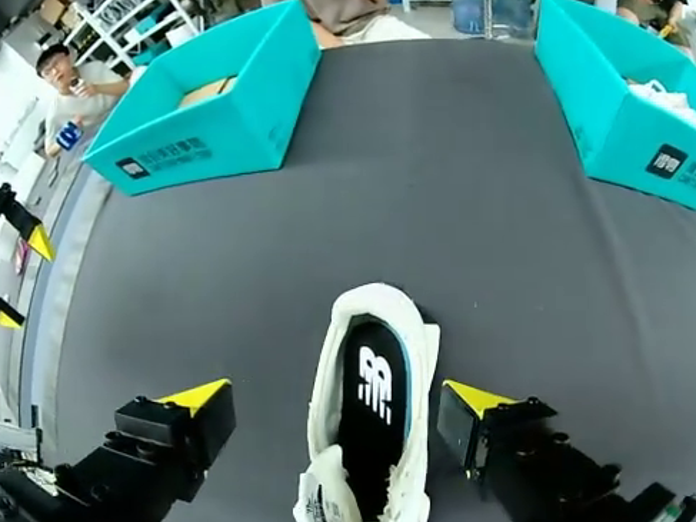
The range offset of the point at (163, 168) beyond the point at (552, 345) is 16.1 centimeters.
The point at (306, 293) lies at roughly 31.0 centimeters from the camera.
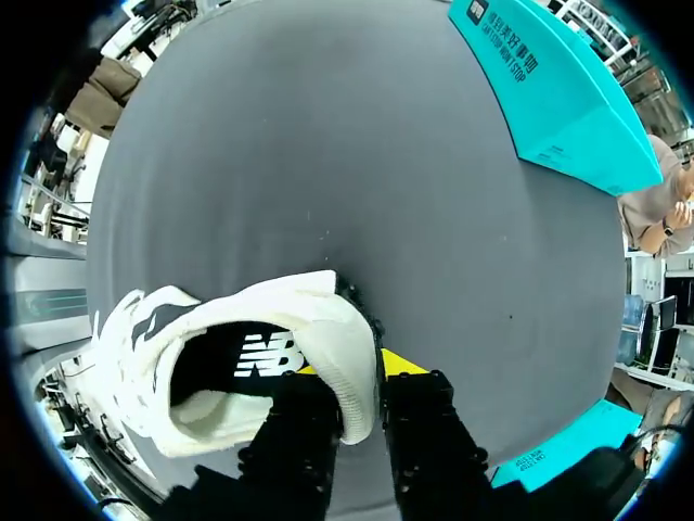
The point at (319, 269) lies at roughly 17.9 centimeters from the camera.
